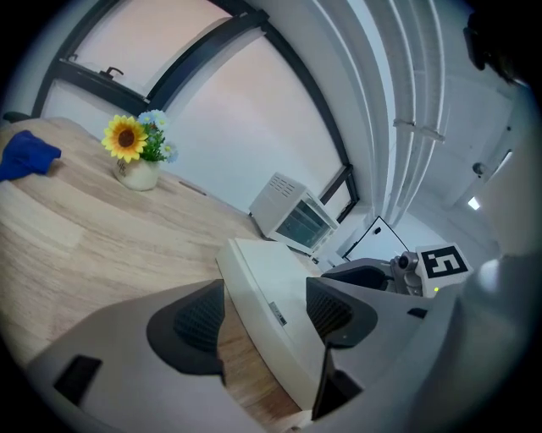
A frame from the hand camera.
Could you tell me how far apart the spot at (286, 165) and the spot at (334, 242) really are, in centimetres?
about 173.2 cm
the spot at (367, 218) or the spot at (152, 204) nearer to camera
the spot at (152, 204)
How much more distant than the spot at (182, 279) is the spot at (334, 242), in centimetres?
about 194.0 cm
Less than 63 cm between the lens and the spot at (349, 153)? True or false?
false
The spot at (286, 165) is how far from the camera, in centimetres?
about 104.4 cm
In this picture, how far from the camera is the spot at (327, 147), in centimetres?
about 114.0 cm
